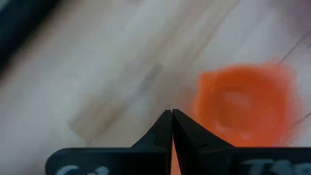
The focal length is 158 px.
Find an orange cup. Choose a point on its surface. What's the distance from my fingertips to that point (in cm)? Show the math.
Where the fingertips would meet: pixel (171, 116), depth ~ 11.0 cm
Orange cup: pixel (241, 105), depth ~ 12.8 cm
Ahead = object depth - fingertip depth = 12.8 - 11.0 = 1.8 cm
Right of the fingertips ~ 5.9 cm
Down from the fingertips ~ -0.6 cm
Total distance = sqrt(ahead**2 + right**2 + down**2) = sqrt(1.8**2 + 5.9**2 + (-0.6)**2) = 6.2 cm
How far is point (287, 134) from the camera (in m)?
0.129
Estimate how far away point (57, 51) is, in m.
0.132
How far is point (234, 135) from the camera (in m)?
0.129
